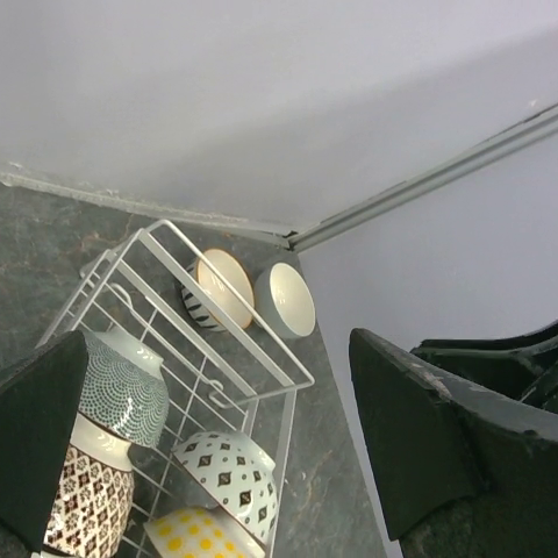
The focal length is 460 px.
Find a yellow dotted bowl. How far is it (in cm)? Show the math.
Position in the image: (193, 531)
Endpoints: (147, 532), (247, 532)
Apparent size = 247 − 147 = 100 px
Real size ≈ 7.7 cm
Distance = focal length × real size / apparent size = 460 × 7.7 / 100 = 35.4 cm
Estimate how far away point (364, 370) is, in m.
0.130
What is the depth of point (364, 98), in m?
0.495
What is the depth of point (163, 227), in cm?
62.7
